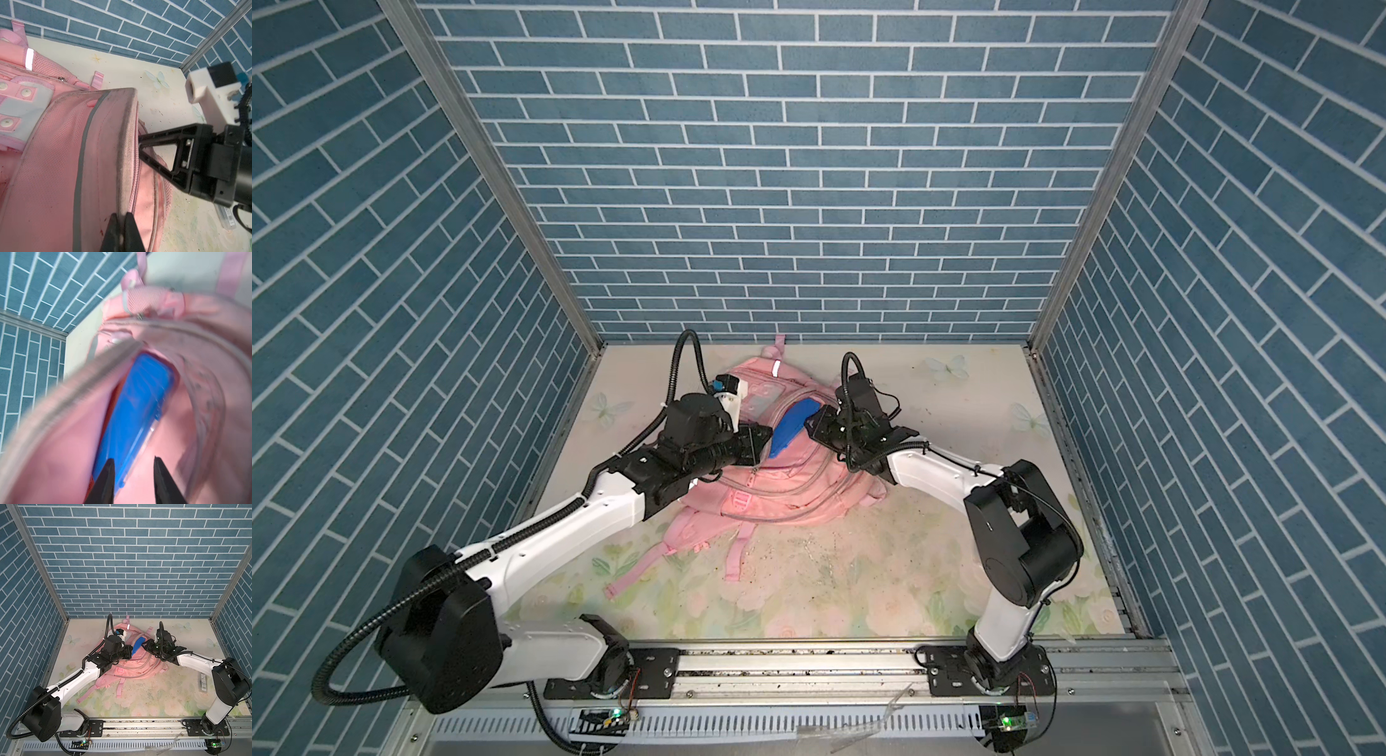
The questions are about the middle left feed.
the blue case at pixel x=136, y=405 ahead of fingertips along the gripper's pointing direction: 60 mm
